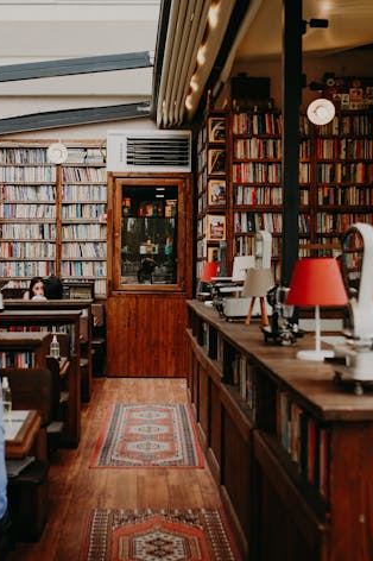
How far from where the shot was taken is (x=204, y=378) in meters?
5.83

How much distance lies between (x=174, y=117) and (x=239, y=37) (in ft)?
9.88

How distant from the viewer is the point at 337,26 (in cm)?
779

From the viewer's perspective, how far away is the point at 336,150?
28.2ft

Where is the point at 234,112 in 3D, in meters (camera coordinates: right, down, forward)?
(0.56, -1.97, 8.45)

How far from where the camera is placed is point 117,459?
567cm

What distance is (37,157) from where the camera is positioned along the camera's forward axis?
10412mm

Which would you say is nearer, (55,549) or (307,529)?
(307,529)

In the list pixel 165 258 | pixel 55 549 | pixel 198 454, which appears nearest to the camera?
pixel 55 549

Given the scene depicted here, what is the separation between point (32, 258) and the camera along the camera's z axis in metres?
10.5

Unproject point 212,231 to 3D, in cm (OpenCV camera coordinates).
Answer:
(30, -58, 853)

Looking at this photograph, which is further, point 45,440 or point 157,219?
point 157,219

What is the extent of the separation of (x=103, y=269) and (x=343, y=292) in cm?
780

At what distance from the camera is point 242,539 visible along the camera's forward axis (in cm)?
372

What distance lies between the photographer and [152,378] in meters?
9.83

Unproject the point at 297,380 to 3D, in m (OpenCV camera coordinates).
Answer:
(0.39, 0.36, 2.56)

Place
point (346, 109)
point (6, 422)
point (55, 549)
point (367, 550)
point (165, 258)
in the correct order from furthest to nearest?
1. point (165, 258)
2. point (346, 109)
3. point (55, 549)
4. point (6, 422)
5. point (367, 550)

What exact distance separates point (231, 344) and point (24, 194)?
22.8 feet

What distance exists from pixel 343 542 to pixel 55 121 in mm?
9026

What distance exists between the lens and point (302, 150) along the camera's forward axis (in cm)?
857

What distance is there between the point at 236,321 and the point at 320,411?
291 cm

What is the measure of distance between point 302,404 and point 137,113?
8.43 meters

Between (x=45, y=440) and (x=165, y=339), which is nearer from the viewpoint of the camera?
(x=45, y=440)
